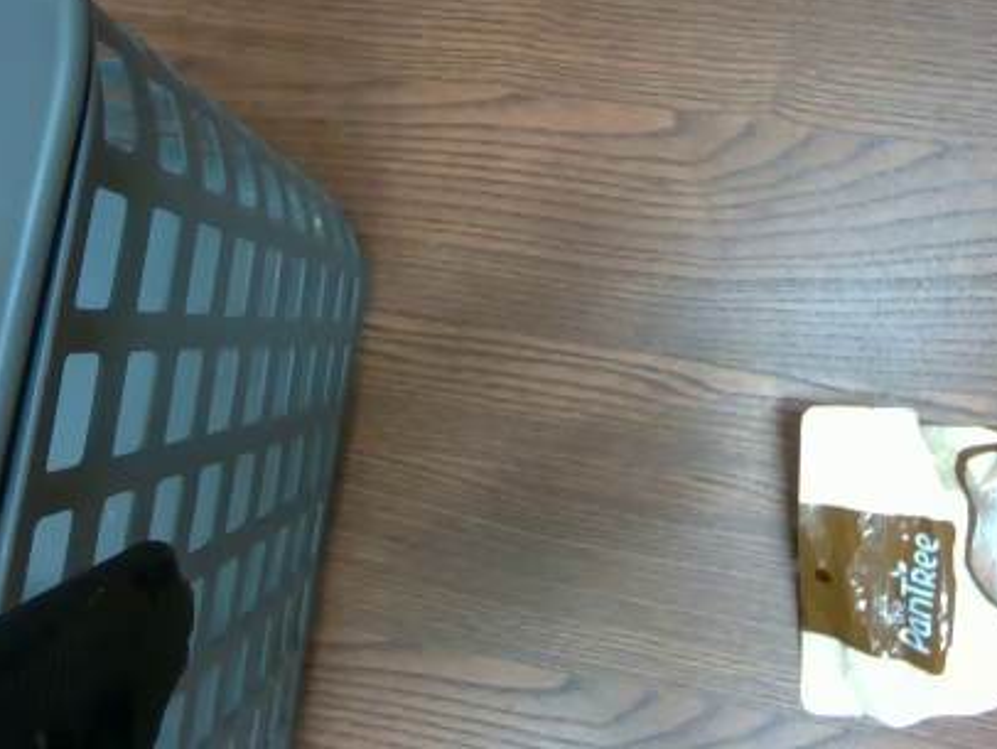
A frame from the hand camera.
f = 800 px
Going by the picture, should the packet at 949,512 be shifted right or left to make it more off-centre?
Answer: Right.
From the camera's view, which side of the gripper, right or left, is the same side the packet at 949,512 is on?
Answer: Right.
